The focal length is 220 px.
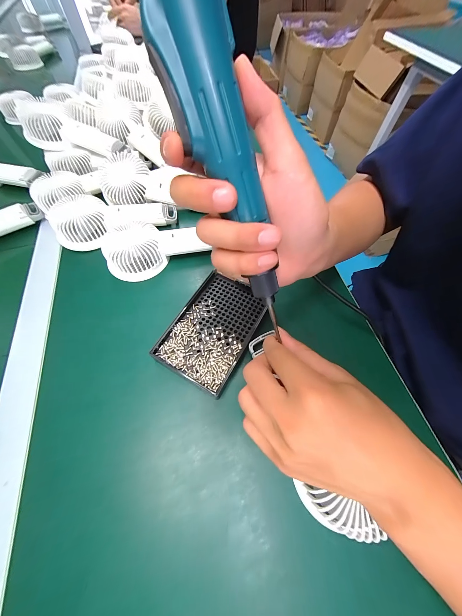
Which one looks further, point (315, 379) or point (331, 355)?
point (331, 355)

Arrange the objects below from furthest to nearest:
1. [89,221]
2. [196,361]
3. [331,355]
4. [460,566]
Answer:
[89,221] > [331,355] > [196,361] > [460,566]

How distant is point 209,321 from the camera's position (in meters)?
0.265

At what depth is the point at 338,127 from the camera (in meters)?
1.495

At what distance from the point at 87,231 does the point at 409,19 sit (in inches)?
88.58

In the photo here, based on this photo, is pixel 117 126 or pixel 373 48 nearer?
pixel 117 126

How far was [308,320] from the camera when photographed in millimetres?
309

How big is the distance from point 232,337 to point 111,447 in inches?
21.55

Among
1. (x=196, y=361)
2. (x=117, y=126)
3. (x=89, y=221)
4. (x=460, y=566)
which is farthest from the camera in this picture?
(x=117, y=126)

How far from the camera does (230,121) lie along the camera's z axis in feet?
0.394

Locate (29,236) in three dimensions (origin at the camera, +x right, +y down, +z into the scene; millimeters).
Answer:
(-334, -119, 358)

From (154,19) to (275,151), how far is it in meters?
0.082

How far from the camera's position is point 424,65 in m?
0.838

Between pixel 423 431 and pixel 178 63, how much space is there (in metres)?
0.338

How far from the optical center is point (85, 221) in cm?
31.5

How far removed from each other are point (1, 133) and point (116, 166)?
1.019 m

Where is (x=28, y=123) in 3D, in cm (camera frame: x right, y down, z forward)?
(-32.9, -30.0, 35.2)

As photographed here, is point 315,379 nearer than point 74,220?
Yes

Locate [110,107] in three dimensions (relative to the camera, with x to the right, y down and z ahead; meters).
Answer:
(-0.217, -0.359, 0.388)

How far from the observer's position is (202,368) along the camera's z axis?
23.6cm

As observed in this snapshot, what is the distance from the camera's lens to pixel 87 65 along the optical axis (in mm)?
573

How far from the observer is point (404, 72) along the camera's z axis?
3.710 feet

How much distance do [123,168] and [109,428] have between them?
2.019ft
